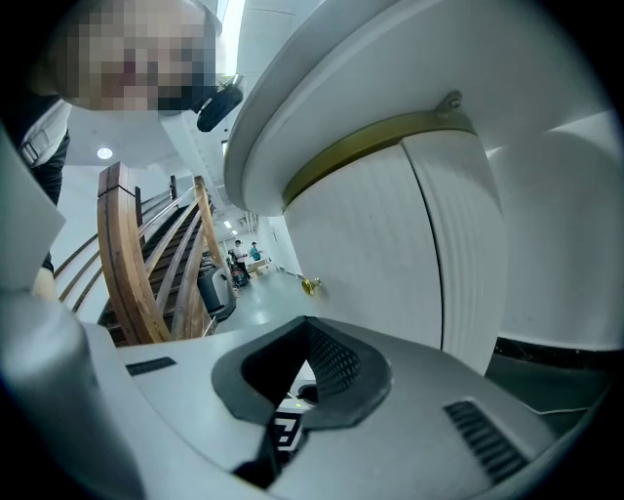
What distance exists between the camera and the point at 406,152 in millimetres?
90

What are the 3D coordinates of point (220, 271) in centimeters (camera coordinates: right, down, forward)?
(-123.0, 33.0, 177.9)

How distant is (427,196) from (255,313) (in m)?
1.861

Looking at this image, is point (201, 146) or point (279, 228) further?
point (279, 228)

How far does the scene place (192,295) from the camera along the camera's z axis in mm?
1132

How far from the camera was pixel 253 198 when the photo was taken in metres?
0.195

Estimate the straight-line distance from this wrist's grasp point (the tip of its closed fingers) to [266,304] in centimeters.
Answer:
193.8

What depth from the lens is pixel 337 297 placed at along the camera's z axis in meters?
0.159

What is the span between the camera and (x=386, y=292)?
12.3cm

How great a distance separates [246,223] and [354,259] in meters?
4.837

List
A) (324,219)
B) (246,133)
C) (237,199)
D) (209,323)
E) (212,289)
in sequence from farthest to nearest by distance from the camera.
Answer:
(212,289), (209,323), (237,199), (324,219), (246,133)

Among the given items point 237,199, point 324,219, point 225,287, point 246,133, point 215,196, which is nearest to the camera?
point 246,133

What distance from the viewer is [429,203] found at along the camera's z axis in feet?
0.301

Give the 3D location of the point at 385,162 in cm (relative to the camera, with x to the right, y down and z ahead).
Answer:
(5.7, -6.6, 9.9)

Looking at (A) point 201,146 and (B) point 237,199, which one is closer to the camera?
(B) point 237,199

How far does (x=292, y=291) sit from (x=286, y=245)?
993 millimetres

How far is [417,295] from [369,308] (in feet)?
0.159

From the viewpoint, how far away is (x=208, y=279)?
1488 millimetres

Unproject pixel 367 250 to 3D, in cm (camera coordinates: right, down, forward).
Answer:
(4.8, 0.3, 12.4)

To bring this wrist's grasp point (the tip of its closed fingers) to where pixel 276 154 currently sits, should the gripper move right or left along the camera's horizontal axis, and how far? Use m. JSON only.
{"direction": "left", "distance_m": 0.025}

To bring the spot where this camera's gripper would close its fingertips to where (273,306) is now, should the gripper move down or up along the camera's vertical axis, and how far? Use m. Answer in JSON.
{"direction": "down", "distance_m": 0.669}

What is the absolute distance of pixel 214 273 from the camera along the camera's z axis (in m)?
1.599

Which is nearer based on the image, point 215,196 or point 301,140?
point 301,140

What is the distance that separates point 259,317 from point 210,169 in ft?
9.064

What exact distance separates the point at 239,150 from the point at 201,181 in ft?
9.550

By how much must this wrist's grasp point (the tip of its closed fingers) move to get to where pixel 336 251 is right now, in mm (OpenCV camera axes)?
(31, -49, 36)

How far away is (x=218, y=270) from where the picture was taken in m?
1.736
